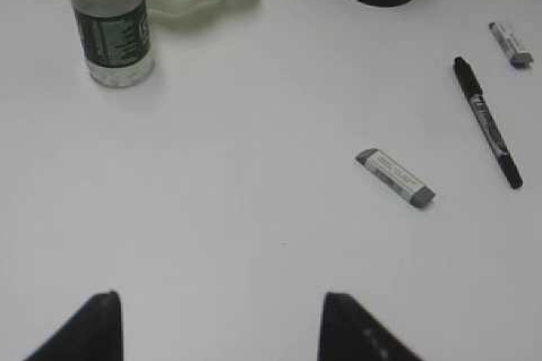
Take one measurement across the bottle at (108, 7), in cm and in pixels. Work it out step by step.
Real span ≈ 5.6 cm
Opposite edges: (74, 12), (145, 3)
Span in pixels = sqrt((145 - 74)^2 + (12 - 3)^2) = 72 px
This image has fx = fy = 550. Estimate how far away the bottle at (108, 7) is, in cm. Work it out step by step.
Distance = focal length * real span / span in pixels = 550 * 5.6 / 72 = 42.8 cm
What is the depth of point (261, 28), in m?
0.54
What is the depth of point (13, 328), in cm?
36.0
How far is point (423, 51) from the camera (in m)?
0.52
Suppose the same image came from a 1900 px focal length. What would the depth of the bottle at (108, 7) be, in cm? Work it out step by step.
Distance = focal length * real span / span in pixels = 1900 * 5.6 / 72 = 147.8 cm
